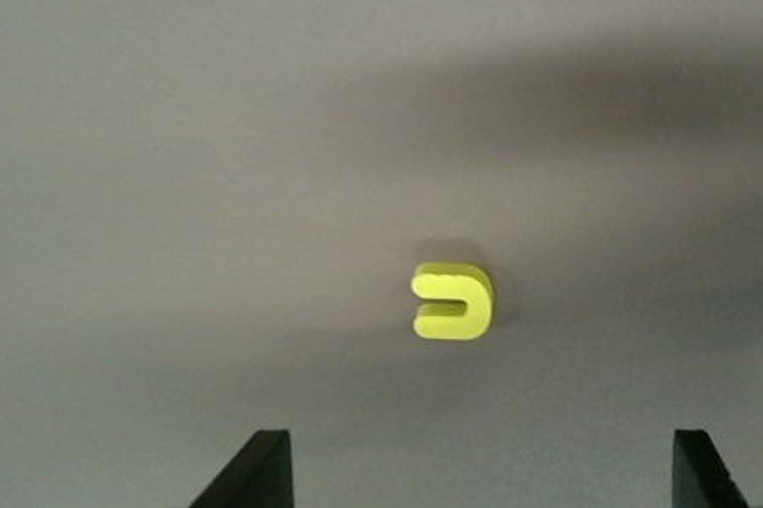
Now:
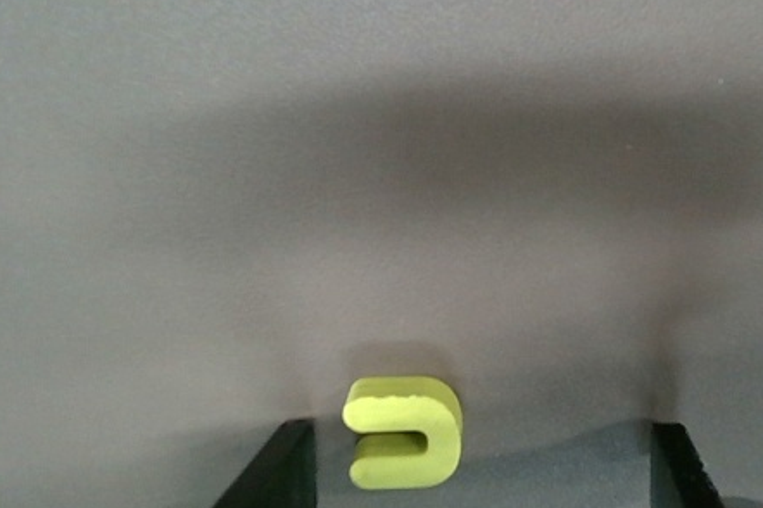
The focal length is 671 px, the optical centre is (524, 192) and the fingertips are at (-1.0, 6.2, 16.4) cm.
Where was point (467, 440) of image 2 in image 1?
[496, 311]
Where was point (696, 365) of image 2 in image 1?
[662, 270]
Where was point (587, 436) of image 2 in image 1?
[581, 312]
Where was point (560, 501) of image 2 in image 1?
[559, 360]
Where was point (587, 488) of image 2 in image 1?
[579, 352]
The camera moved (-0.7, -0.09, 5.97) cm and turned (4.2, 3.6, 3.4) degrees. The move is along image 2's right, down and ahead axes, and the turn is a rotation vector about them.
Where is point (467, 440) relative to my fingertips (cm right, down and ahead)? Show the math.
Same point in image 1: (496, 311)
Lens distortion: small
Corrected for the turn = (496, 311) rotated by (-4.2, -3.6, -3.4) degrees = (462, 366)
Shift in y = 366 − 440 = -74 px
Pixels from centre = 366 − 192 = 174 px
Depth = (focal length × move down − pixels from centre × move ahead) ÷ shift = (671 × (-0.09) − 174 × 5.97) ÷ (-74) = (-60.39 − 1038.78) ÷ (-74) = -1099.17 ÷ (-74) = 14.9 cm
Right of the camera = (x − centre x) × depth ÷ focal length = (467 − 524) × 14.9 ÷ 671 = -1.3 cm
Down from the camera = (y − centre y) × depth ÷ focal length = (440 − 192) × 14.9 ÷ 671 = 5.5 cm
Offset = (right, down, depth) − fingertips = (-1.3, 5.5, 14.9) − (-1.0, 6.2, 16.4) = (-0.3, -0.7, -1.5) cm
Would the fingertips close on that exact spot? yes
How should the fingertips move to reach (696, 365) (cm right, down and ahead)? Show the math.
Same point in image 1: (662, 270)
Lens distortion: small
Corrected for the turn = (662, 270) rotated by (-4.2, -3.6, -3.4) degrees = (626, 312)
Shift in x = 626 − 696 = -70 px
Pixels from centre = 626 − 524 = 102 px
Depth = (focal length × move right − pixels from centre × move ahead) ÷ shift = (671 × (-0.7) − 102 × 5.97) ÷ (-70) = (-469.7 − 608.94) ÷ (-70) = -1078.64 ÷ (-70) = 15.4 cm
Right of the camera = (x − centre x) × depth ÷ focal length = (696 − 524) × 15.4 ÷ 671 = 3.9 cm
Down from the camera = (y − centre y) × depth ÷ focal length = (365 − 192) × 15.4 ÷ 671 = 4.0 cm
Offset = (right, down, depth) − fingertips = (3.9, 4.0, 15.4) − (-1.0, 6.2, 16.4) = (4.9, -2.2, -1.0) cm
Would the fingertips close on that exact spot? no
